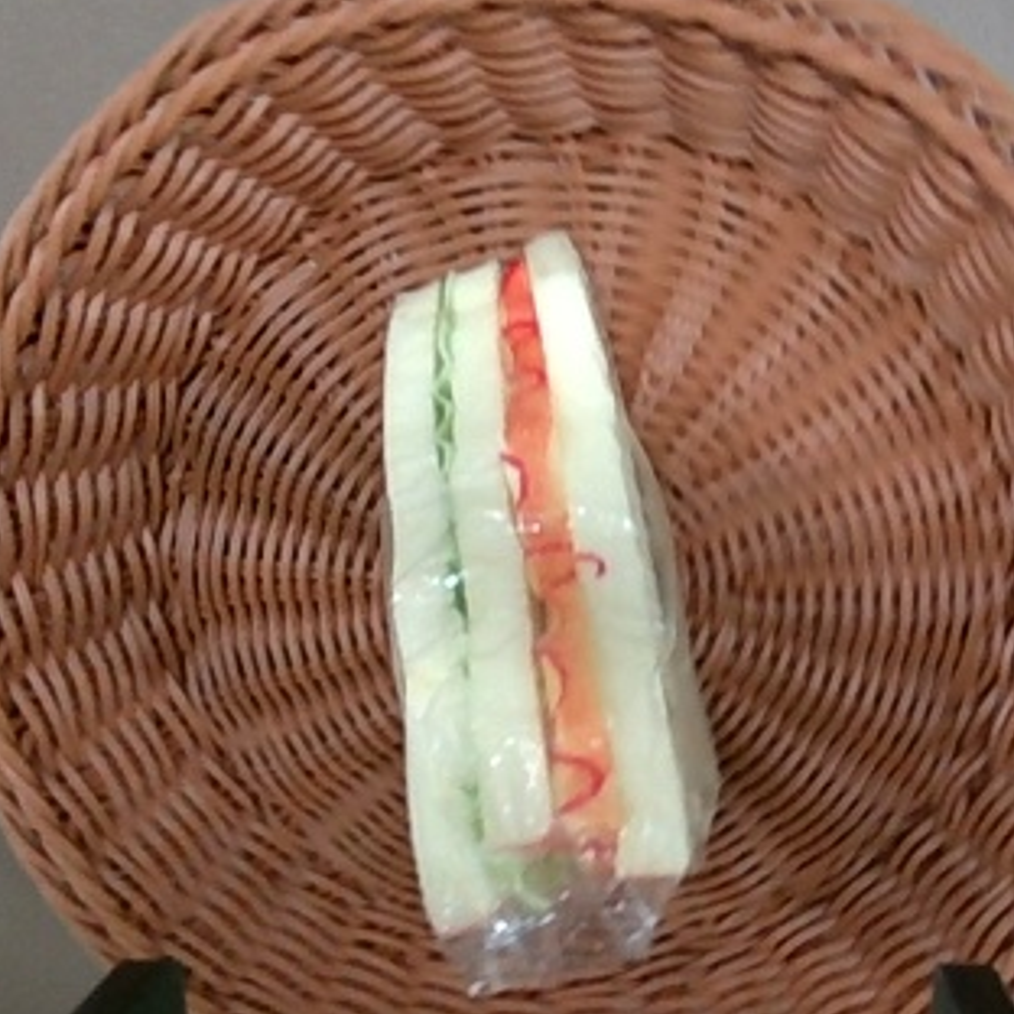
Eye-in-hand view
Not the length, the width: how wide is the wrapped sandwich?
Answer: roughly 5.4 cm
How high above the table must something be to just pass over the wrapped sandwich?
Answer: roughly 13.1 cm
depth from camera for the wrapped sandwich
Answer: roughly 22.1 cm
